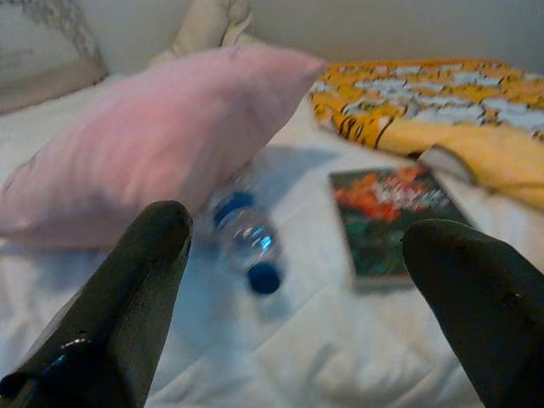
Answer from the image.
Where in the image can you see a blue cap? (264, 278)
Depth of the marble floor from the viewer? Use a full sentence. I don't see any marble floor in this image.
